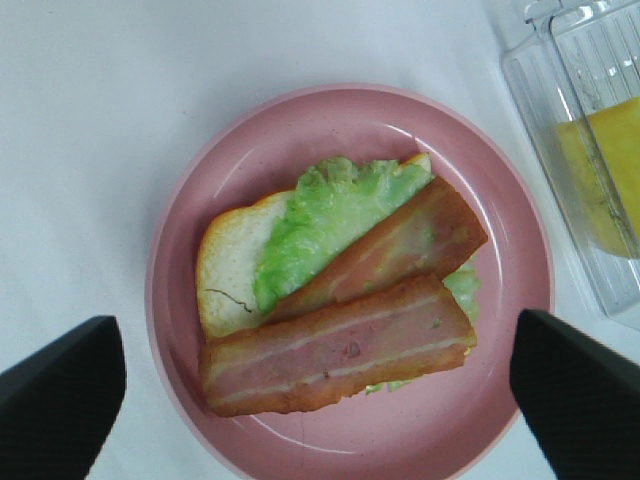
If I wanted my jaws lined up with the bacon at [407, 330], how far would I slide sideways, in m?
Right by 0.046 m.
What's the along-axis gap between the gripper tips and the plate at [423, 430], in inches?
About 4.2 in.
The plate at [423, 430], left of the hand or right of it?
Right.
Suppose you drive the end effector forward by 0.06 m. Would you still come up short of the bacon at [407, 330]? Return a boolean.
True
